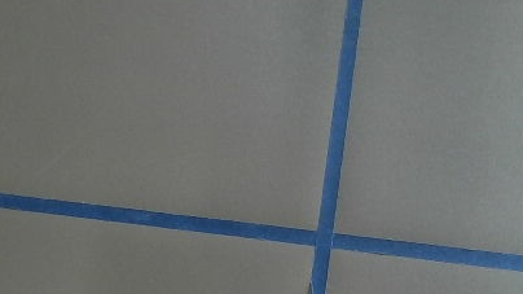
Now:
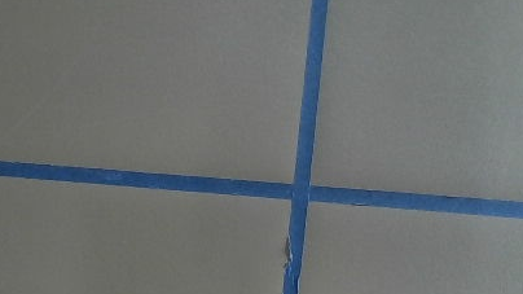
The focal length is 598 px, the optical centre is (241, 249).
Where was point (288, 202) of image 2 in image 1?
[311, 248]
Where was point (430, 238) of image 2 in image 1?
[448, 289]
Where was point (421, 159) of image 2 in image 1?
[442, 212]
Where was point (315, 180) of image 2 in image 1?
[338, 228]
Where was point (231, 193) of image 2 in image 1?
[256, 238]
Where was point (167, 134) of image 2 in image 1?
[196, 177]
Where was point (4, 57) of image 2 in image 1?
[40, 97]
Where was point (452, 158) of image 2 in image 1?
[472, 212]
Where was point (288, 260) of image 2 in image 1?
out of view
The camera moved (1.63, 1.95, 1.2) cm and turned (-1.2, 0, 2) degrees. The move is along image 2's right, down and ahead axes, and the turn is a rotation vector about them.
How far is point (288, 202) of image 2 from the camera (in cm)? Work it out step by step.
In image 1: (311, 248)
Lens distortion: small
With the camera's turn undone = (311, 248) rotated by (1.2, 0, -2) degrees = (311, 233)
Disparity in y = 233 - 202 = 31 px
Pixels from centre = 233 - 249 = -16 px
Depth = (focal length × move down - pixels from centre × move ahead) / disparity = (598 × 1.95 - (-16) × 1.2) / 31 = (1166.1 - (-19.2)) / 31 = 1185.3 / 31 = 38.2 cm
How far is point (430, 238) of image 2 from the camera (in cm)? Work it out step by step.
In image 1: (448, 289)
Lens distortion: small
With the camera's turn undone = (448, 289) rotated by (1.2, 0, -2) degrees = (449, 269)
Disparity in y = 269 - 238 = 31 px
Pixels from centre = 269 - 249 = 20 px
Depth = (focal length × move down - pixels from centre × move ahead) / disparity = (598 × 1.95 - 20 × 1.2) / 31 = (1166.1 - 24) / 31 = 1142.1 / 31 = 36.8 cm
